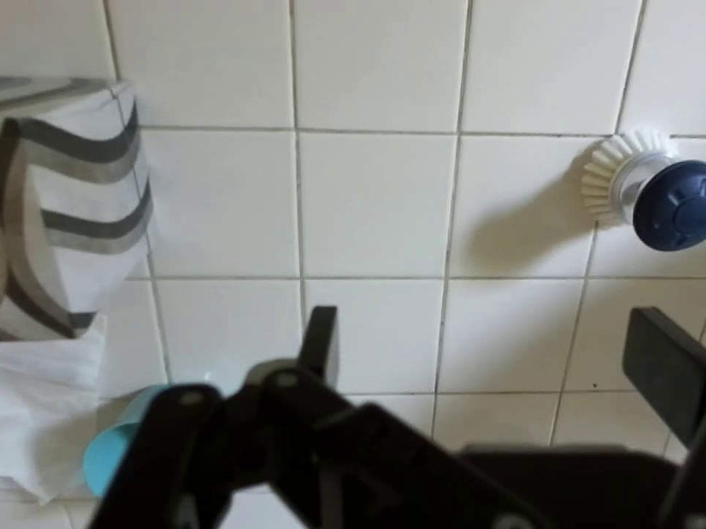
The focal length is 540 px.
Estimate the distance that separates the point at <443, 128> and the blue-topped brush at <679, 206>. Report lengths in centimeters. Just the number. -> 15.3
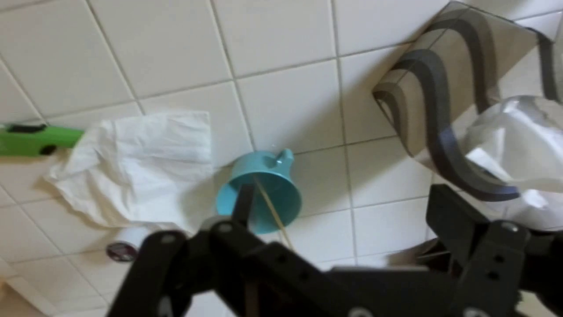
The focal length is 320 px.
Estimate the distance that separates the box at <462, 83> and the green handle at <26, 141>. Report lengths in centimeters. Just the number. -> 43.6
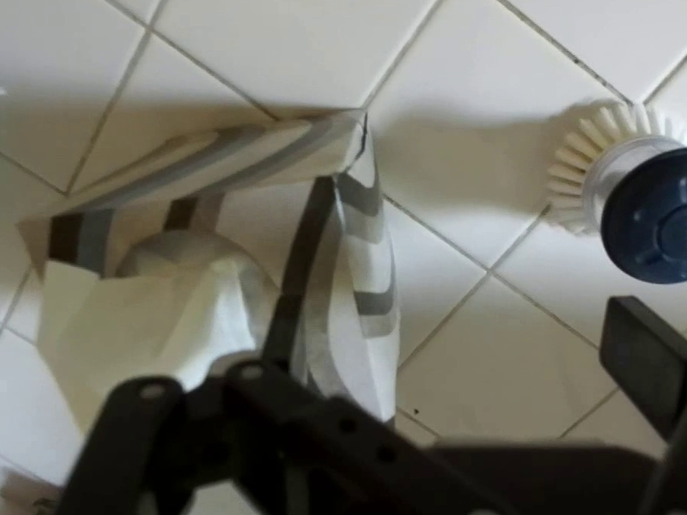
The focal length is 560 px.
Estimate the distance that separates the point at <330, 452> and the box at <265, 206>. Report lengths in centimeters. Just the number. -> 10.6
